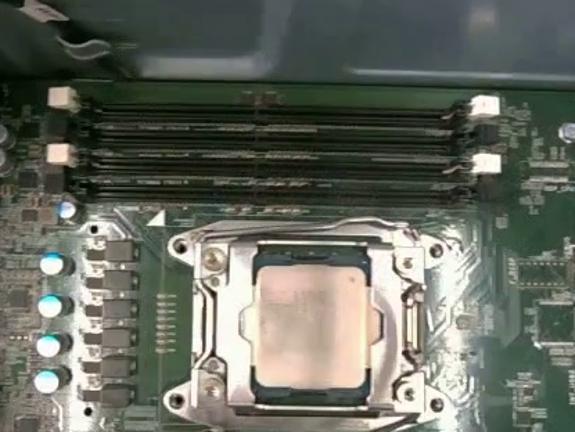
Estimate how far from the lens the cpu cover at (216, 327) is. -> Looks like 191 mm.
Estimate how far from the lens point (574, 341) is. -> Looks like 208 mm.
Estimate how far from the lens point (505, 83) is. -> Looks like 219 mm.
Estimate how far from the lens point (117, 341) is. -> Looks like 186 mm.
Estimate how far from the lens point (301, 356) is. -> Looks like 189 mm.
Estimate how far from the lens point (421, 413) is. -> Looks like 196 mm.
